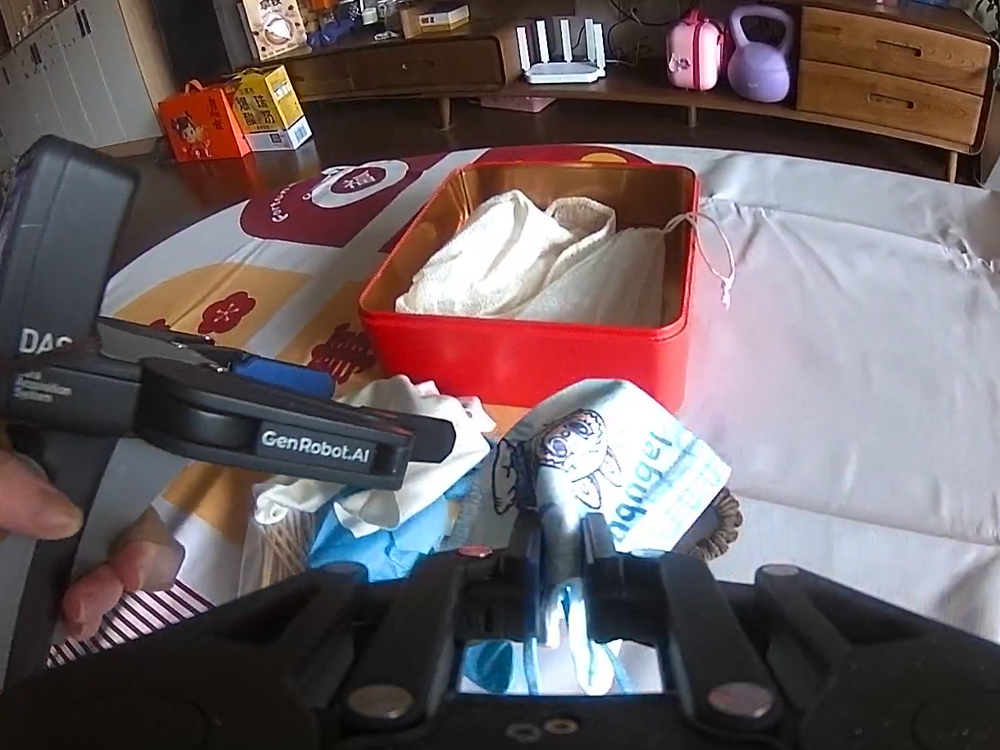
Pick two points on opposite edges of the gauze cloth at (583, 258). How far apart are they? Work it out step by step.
Actual size ≈ 13.6 cm
Edge pixels: (438, 250), (664, 264)
Size in pixels = √((664 − 438)² + (264 − 250)²) = 226 px
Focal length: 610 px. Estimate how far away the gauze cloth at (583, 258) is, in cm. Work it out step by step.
Depth = focal length × actual size ÷ size in pixels = 610 × 13.6 ÷ 226 = 36.7 cm
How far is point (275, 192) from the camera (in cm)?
59.4
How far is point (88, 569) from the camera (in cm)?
15.0
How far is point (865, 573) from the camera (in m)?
0.241
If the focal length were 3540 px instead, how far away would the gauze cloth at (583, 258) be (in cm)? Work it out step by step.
Depth = focal length × actual size ÷ size in pixels = 3540 × 13.6 ÷ 226 = 213.0 cm
